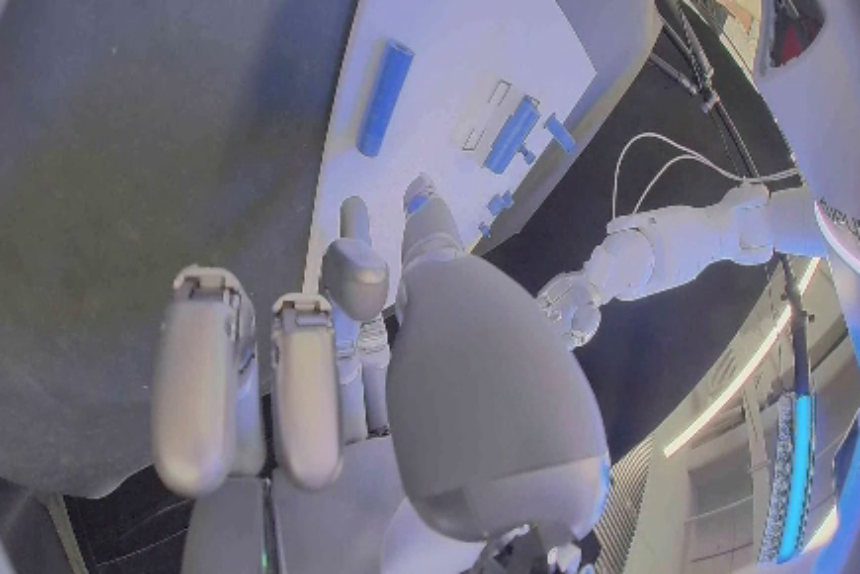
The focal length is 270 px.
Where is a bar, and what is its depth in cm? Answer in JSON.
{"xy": [386, 97], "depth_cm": 11.9}
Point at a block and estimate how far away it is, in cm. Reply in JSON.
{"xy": [513, 131], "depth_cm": 20.8}
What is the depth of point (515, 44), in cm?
16.2
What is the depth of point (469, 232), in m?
0.418
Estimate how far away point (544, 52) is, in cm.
19.0
